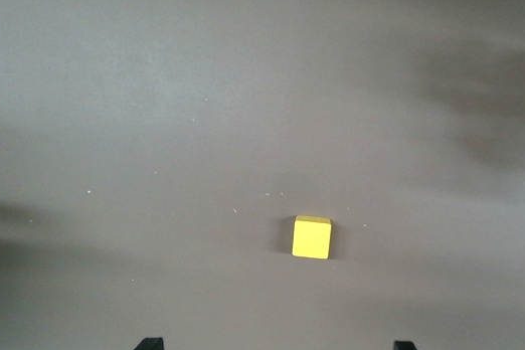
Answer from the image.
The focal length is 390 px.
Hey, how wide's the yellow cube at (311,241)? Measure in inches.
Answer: approximately 1.9 inches
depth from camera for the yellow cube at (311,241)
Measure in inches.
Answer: approximately 21.1 inches
